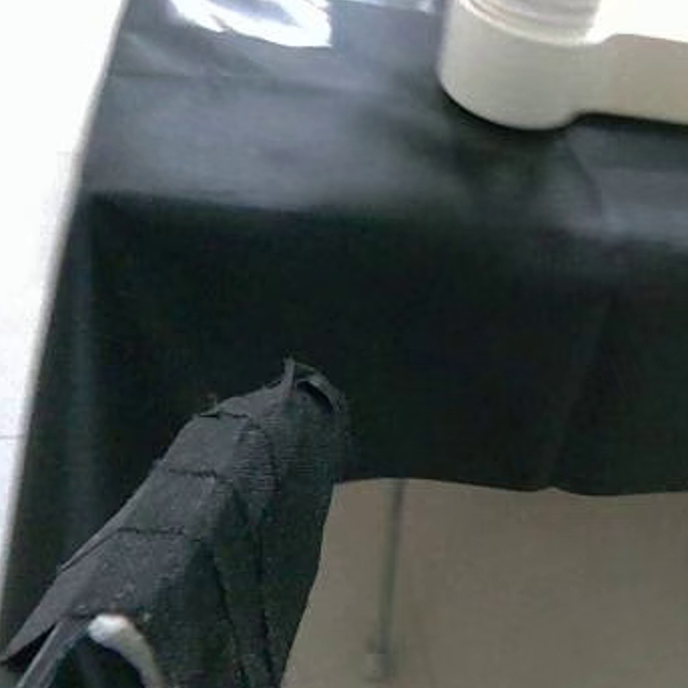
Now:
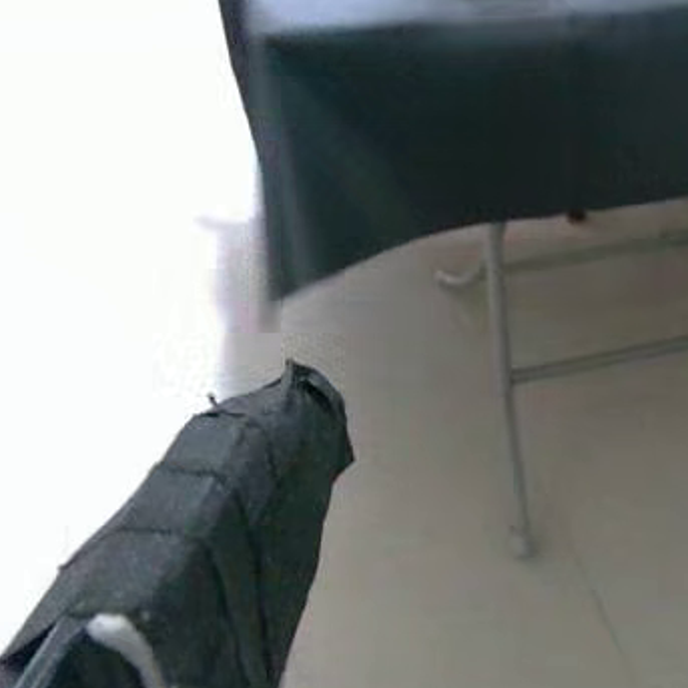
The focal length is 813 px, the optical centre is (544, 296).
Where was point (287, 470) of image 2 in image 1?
on the gripper
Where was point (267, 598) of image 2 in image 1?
on the gripper
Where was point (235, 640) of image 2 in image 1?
on the gripper
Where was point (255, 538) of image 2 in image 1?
on the gripper
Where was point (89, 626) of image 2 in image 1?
on the gripper
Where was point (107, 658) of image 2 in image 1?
on the gripper
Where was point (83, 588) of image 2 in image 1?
on the gripper
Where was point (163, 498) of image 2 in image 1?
on the gripper
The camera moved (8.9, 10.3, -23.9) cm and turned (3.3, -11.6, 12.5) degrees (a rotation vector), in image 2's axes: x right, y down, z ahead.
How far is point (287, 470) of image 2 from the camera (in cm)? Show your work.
Same point in image 1: it moves with the camera, so can't triangulate
Depth by eye ≈ 8.3 cm
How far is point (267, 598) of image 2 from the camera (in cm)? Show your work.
Same point in image 1: it moves with the camera, so can't triangulate
Depth by eye ≈ 7.9 cm
